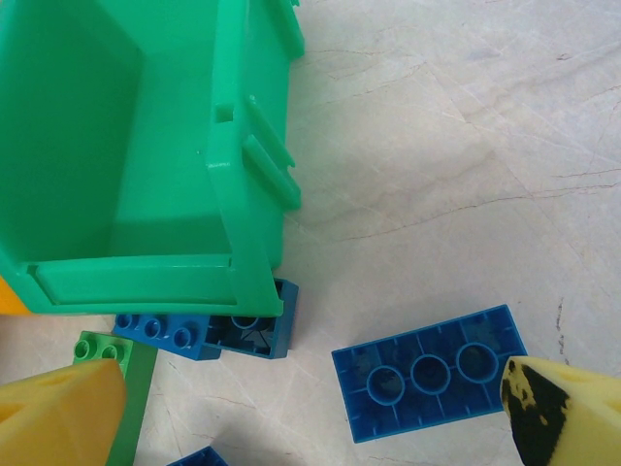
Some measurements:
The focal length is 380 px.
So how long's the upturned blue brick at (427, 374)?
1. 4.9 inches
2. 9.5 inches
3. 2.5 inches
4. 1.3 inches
3. 2.5 inches

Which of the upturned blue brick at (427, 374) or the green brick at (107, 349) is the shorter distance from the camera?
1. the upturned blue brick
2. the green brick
1. the upturned blue brick

